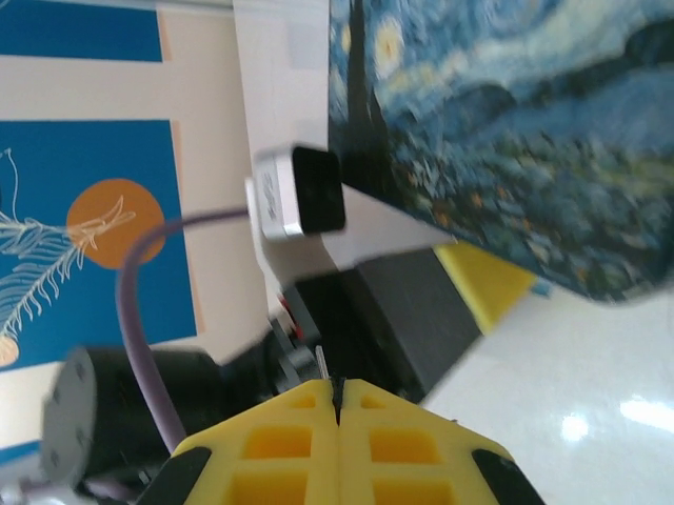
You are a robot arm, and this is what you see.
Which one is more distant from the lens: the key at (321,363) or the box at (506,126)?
The key sits farther back.
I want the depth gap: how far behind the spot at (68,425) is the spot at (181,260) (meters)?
About 0.604 m further away.
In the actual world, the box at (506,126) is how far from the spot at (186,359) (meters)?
About 0.166 m, straight-line.
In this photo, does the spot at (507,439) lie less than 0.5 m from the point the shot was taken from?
Yes.
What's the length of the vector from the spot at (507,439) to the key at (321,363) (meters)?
roughly 0.138 m
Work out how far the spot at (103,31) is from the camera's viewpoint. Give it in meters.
Approximately 0.735 m.
